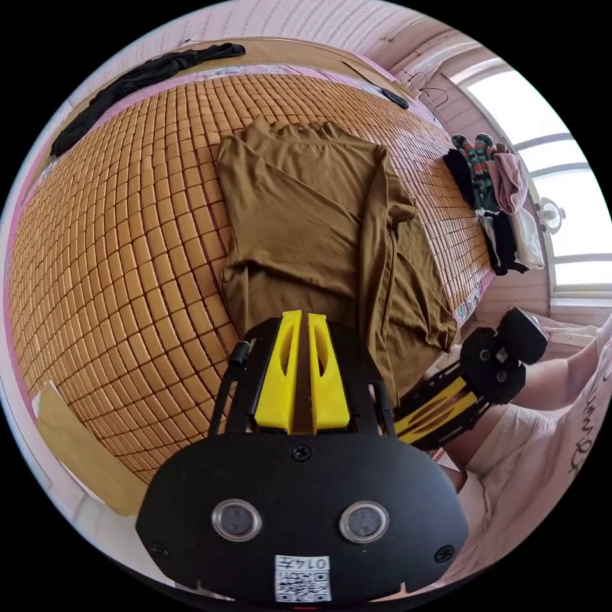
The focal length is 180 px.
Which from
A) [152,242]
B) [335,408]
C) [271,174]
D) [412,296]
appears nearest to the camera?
[335,408]

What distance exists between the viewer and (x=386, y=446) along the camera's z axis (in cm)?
4.6

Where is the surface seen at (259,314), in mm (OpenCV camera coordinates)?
(-63, 2, 231)

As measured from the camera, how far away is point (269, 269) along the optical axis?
22.9cm

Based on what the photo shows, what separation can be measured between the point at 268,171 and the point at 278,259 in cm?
15.9

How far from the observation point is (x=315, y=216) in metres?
0.264

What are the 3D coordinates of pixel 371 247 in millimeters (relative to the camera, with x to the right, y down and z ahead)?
(105, -108, 273)

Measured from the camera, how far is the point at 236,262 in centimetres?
20.8

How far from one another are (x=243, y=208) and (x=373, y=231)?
0.692ft

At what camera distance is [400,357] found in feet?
1.069

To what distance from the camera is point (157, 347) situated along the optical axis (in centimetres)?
18.6

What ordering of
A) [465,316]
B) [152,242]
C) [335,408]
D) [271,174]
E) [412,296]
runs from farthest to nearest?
[465,316]
[412,296]
[271,174]
[152,242]
[335,408]

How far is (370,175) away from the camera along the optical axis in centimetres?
30.9

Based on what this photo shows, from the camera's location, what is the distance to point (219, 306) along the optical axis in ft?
0.707

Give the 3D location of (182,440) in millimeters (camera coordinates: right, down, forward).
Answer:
(-190, 195, 193)

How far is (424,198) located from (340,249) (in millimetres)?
368

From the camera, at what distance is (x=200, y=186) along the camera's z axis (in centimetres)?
19.8

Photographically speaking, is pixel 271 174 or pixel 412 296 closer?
pixel 271 174

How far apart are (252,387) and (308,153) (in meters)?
0.377

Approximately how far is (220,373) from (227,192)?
10.08 inches

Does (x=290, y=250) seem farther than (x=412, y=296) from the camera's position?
No

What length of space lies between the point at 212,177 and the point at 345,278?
26.1 centimetres
